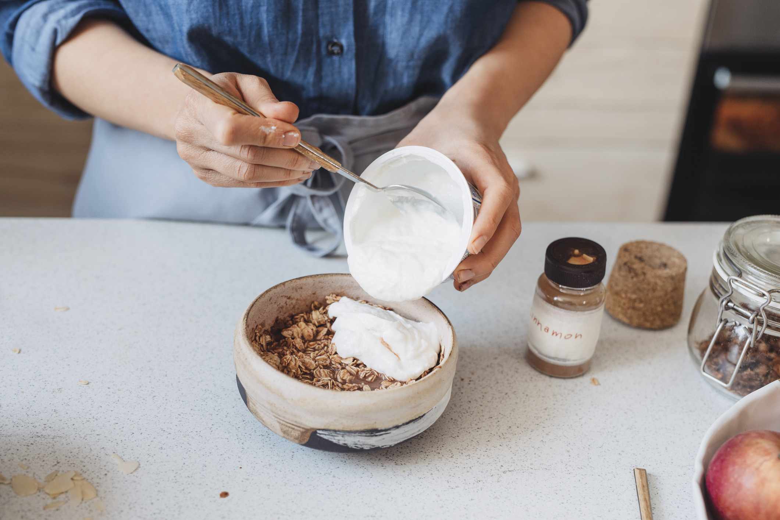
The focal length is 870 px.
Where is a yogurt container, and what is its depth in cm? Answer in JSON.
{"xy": [423, 178], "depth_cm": 61.5}
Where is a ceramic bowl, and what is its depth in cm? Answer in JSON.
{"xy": [334, 406], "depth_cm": 52.4}
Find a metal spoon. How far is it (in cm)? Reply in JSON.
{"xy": [309, 150], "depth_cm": 57.3}
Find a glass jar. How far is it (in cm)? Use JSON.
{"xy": [568, 307], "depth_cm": 61.8}
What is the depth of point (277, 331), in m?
0.624
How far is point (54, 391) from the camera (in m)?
0.606
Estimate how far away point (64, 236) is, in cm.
78.2
